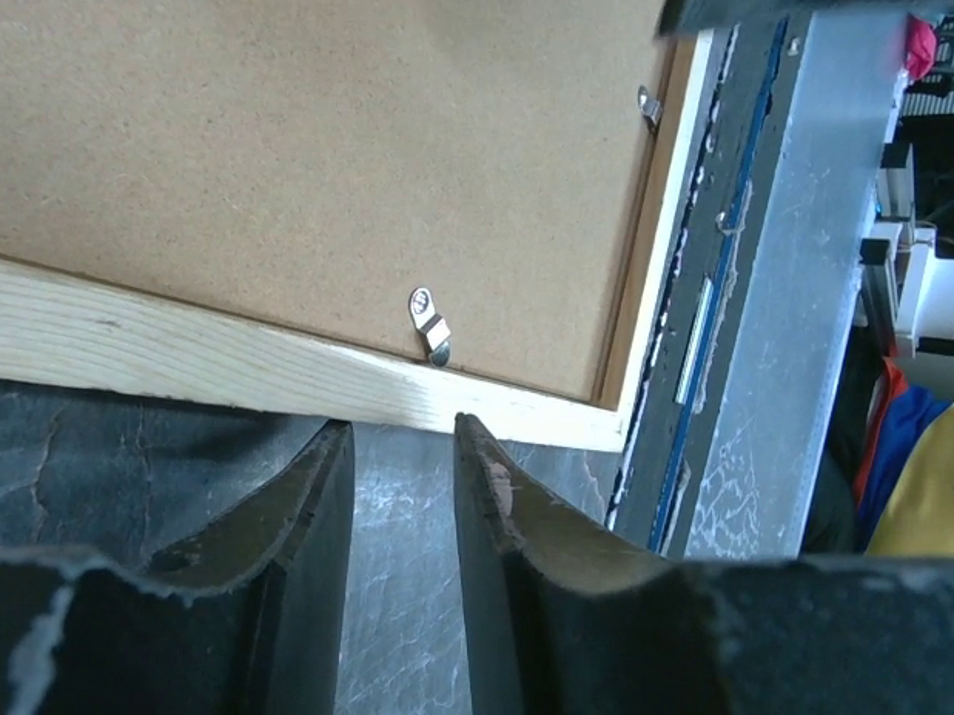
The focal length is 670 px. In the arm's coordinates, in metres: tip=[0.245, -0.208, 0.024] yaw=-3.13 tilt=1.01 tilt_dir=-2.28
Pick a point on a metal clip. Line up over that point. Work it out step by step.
Metal clip: pixel (429, 322)
Where the gripper would land: (395, 428)
Offset right in the picture ~ 0.022 m
Offset up in the picture ~ 0.021 m
Picture right, in the arm's axes = (cos(yaw), sin(yaw)) = (cos(-3.13), sin(-3.13)) = (-1.000, -0.012)
Picture up, in the arm's axes = (-sin(yaw), cos(yaw)) = (0.012, -1.000)
Move = offset right * picture right + offset up * picture up = 0.022 * (-1.000, -0.012) + 0.021 * (0.012, -1.000) = (-0.022, -0.021) m
Goal = tip + move = (0.245, -0.208) + (-0.022, -0.021) = (0.223, -0.229) m
Length of the move = sqrt((-0.022)**2 + (-0.021)**2) = 0.030 m
Already lined up (within 0.02 m)? 0.030 >= 0.02, so no
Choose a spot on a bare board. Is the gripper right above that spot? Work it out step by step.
Bare board: pixel (265, 148)
Where the gripper would land: (395, 428)
Offset right in the picture ~ -0.026 m
Offset up in the picture ~ 0.059 m
Picture right, in the arm's axes = (cos(yaw), sin(yaw)) = (cos(-3.13), sin(-3.13)) = (-1.000, -0.012)
Picture up, in the arm's axes = (-sin(yaw), cos(yaw)) = (0.012, -1.000)
Move = offset right * picture right + offset up * picture up = -0.026 * (-1.000, -0.012) + 0.059 * (0.012, -1.000) = (0.027, -0.059) m
Goal = tip + move = (0.245, -0.208) + (0.027, -0.059) = (0.272, -0.267) m
Length of the move = sqrt(0.027**2 + (-0.059)**2) = 0.065 m
Lined up (within 0.02 m)? 0.065 >= 0.02, so no
